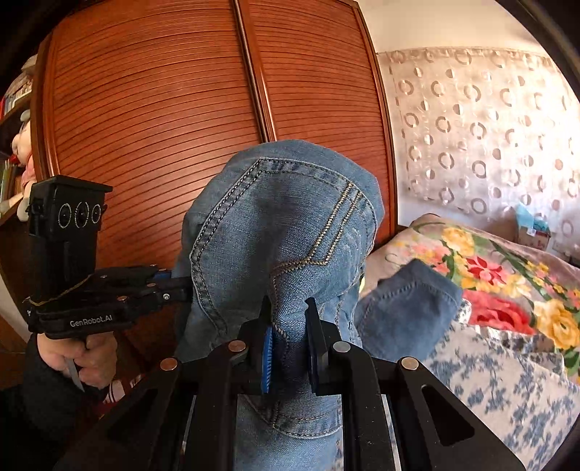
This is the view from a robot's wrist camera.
What's the z-distance of the spot at pixel (460, 194) from the camera? 147.7 centimeters
Give the 3D distance separating the spot at pixel (317, 351) and the spot at pixel (141, 126). 67.6 centimeters
Between the spot at pixel (174, 66) and the spot at pixel (117, 174), how far is it? 35.6 centimeters
